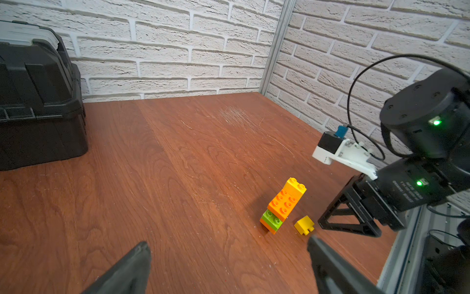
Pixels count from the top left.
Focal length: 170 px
From the jaws, the orange block @ [281, 206] is off to the right as seen in the photo.
With respect to the fingertips, the yellow lego brick @ [294, 188] shows up on the right side of the frame.
